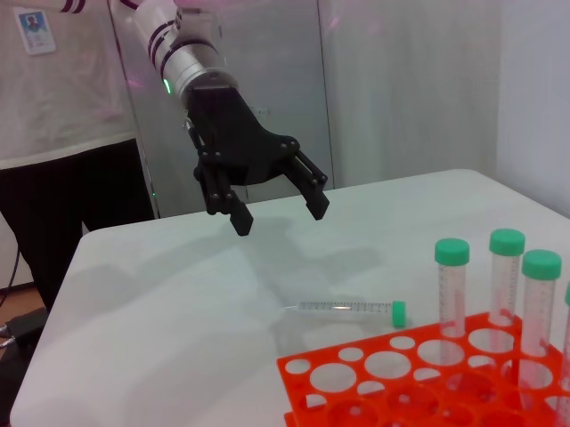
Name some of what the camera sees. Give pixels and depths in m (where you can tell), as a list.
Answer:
- white shirt (63, 90)
- test tube (344, 308): 0.531 m
- rack (357, 374): 0.346 m

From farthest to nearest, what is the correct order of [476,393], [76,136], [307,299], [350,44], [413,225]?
[350,44] → [76,136] → [413,225] → [307,299] → [476,393]

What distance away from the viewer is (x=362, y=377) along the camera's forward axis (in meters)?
0.347

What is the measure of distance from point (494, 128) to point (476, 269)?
354 mm

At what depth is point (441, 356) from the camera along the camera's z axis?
1.197 feet

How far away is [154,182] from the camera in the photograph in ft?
6.315

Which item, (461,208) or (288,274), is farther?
(461,208)

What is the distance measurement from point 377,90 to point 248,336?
946mm

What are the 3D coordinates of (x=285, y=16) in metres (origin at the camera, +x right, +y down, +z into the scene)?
(-0.018, -0.622, 1.699)

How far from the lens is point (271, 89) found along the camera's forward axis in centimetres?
179.2

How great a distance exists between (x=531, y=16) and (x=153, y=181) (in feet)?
4.807

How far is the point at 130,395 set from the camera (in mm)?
443

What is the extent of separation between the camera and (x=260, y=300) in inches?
22.14

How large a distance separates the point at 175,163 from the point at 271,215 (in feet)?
3.931

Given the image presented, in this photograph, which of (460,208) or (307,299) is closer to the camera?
(307,299)

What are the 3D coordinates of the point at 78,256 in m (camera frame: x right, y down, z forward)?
(-0.273, 0.054, 0.700)

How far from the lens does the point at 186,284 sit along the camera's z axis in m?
0.608

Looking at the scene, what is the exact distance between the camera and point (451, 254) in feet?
1.122
